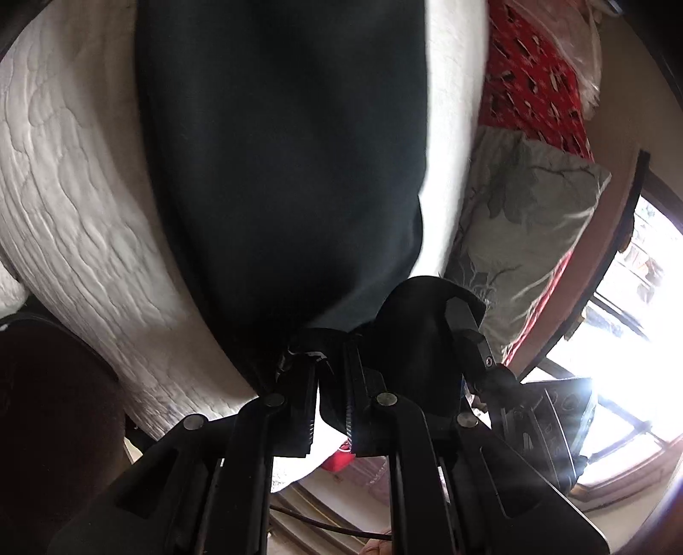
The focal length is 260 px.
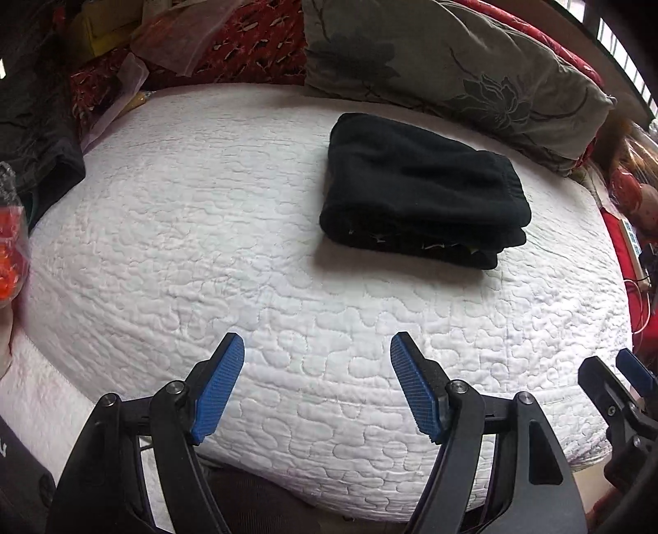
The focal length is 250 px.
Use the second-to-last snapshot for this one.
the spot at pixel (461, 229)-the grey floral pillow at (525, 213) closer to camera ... the grey floral pillow at (525, 213)
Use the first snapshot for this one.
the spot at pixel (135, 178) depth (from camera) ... 6.6 centimetres
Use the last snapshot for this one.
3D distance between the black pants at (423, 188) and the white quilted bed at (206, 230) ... 19.3 centimetres
